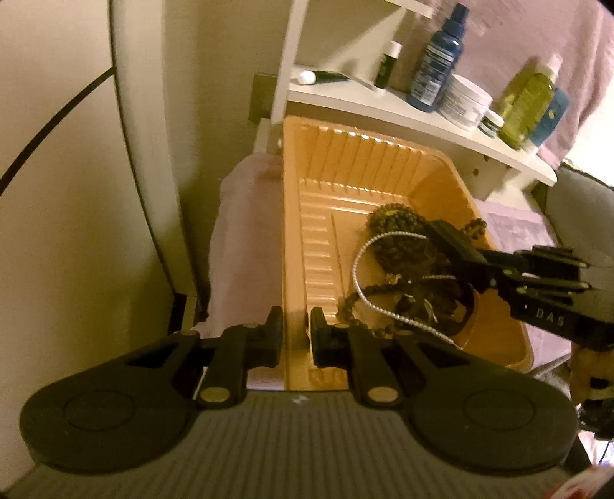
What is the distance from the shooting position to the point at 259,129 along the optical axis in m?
0.36

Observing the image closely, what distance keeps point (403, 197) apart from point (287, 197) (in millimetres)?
204

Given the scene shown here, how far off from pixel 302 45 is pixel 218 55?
0.11 metres

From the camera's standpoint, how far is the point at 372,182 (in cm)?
32.4

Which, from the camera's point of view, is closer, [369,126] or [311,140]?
[311,140]

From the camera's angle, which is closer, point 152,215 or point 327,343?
point 327,343

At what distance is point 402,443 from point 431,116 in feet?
1.17

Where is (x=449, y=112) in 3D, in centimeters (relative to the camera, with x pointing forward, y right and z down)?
(30.5, 19.3, -17.2)

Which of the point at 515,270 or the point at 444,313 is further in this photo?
the point at 444,313

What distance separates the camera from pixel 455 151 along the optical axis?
1.337 ft

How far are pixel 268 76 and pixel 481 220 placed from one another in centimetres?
31.7

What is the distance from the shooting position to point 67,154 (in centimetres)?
20.8

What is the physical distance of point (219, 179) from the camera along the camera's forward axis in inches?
19.23

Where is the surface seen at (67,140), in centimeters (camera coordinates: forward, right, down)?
(20.1, -23.8, -10.6)

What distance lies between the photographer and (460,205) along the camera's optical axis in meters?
0.28

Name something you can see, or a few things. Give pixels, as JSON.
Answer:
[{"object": "thin silver chain", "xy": [354, 274]}, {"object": "black cable", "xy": [58, 118]}]

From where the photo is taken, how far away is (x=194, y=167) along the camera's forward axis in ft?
1.51

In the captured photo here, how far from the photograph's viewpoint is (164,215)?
484 millimetres
